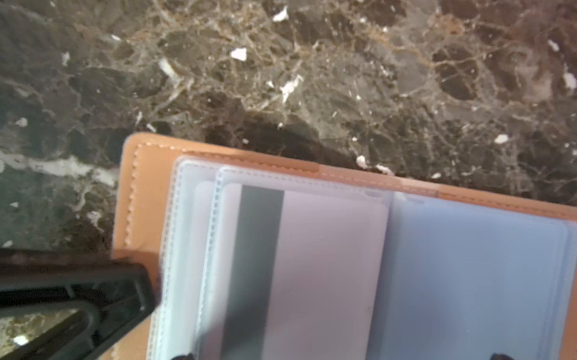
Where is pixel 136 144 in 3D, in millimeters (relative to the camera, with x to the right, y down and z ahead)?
(-54, -12, 128)

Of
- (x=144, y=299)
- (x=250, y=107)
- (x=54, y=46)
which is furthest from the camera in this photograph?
(x=54, y=46)

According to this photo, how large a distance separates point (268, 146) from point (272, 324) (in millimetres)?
59

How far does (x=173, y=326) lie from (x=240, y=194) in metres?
0.05

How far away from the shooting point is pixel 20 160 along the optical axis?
0.492 ft

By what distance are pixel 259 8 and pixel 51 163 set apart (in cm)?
10.3

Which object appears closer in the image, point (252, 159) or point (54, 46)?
point (252, 159)

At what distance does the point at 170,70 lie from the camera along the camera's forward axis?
133 mm

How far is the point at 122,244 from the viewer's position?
12.6 centimetres

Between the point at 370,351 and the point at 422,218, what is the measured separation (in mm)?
47

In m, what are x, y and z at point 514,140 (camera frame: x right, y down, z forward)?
(0.080, -0.013, 0.101)

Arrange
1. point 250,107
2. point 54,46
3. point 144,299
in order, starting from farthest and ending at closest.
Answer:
1. point 54,46
2. point 250,107
3. point 144,299

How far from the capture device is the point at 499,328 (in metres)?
0.10

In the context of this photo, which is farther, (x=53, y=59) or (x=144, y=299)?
(x=53, y=59)

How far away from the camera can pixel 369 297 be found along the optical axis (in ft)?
0.33

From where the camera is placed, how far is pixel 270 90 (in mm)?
123

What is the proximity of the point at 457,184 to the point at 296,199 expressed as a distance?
0.06 metres

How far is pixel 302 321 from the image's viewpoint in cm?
10.3

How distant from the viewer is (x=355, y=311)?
102 millimetres

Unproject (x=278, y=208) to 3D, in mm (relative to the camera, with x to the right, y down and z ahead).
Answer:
(-2, 9, 103)

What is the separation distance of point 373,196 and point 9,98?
153 mm

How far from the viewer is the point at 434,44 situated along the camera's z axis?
10.7 centimetres
